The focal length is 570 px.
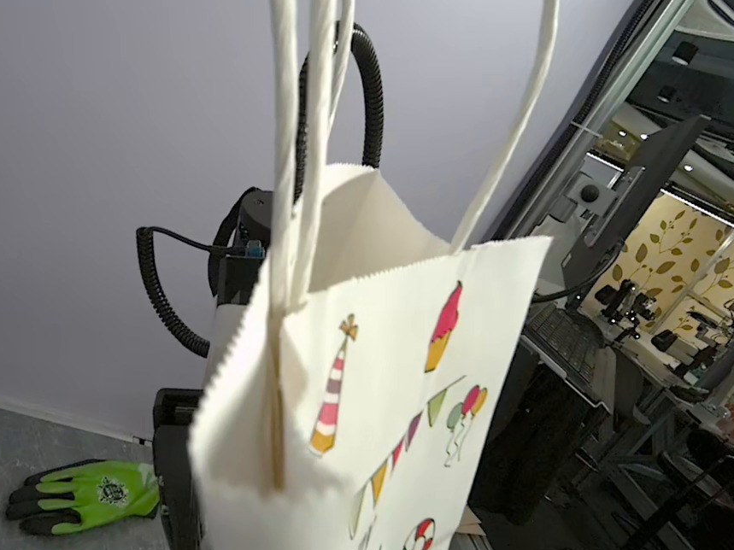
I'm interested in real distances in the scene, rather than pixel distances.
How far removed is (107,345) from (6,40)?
1.172 ft

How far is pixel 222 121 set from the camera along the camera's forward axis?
66.8 cm

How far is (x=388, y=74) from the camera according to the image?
726 mm

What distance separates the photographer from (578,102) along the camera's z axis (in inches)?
32.78

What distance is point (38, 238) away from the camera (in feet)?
2.105

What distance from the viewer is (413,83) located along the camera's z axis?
29.25 inches

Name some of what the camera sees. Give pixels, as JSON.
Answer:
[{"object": "bag", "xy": [330, 525]}]

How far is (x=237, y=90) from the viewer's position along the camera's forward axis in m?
0.661

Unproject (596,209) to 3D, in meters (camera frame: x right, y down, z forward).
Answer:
(0.297, -0.078, 0.846)

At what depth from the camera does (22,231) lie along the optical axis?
2.074 ft

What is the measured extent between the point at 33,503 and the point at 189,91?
47.1 cm

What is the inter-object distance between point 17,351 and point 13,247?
0.137 meters

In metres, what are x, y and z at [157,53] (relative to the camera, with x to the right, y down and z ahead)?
(-0.232, -0.226, 0.617)

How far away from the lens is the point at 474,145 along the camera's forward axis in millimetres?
810
